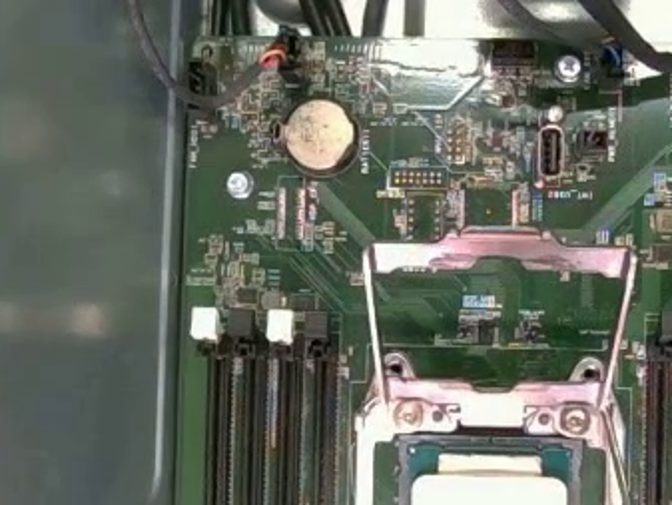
The depth at the cpu cover located at (x=501, y=256) is 21.7 centimetres.
distance from the cpu cover located at (x=501, y=256) to the spot at (x=443, y=100) is roughly 4.9 centimetres
The photo places the spot at (x=170, y=496) at a depth of 23.4 centimetres.
Between the spot at (x=138, y=50) and the spot at (x=220, y=498), the distance is 12.2 centimetres.
Of the spot at (x=230, y=104) and the spot at (x=68, y=208), the one in front from the camera's view is the spot at (x=68, y=208).
The distance from the spot at (x=509, y=408) to the spot at (x=170, y=496) is 10.1 centimetres.
